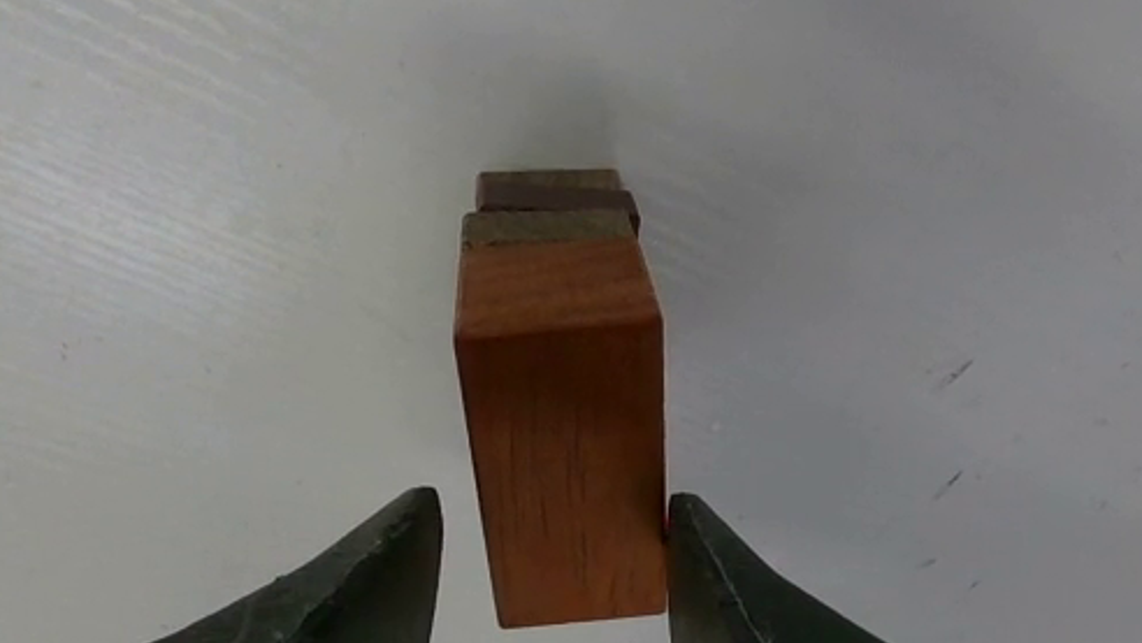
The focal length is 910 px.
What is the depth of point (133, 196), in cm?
18.5
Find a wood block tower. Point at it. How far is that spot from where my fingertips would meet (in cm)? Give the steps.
Where the fingertips would meet: pixel (548, 512), depth ≈ 14.9 cm
Wood block tower: pixel (560, 425), depth ≈ 13.7 cm
Forward = object depth - fingertip depth = 13.7 - 14.9 = -1.2 cm
Right of the fingertips ≈ 0.2 cm
Down from the fingertips ≈ -1.4 cm
Distance = √(forward² + right² + down²) = √((-1.2)² + 0.2² + (-1.4)²) = 1.9 cm
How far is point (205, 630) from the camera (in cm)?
8.9
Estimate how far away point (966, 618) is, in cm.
28.0
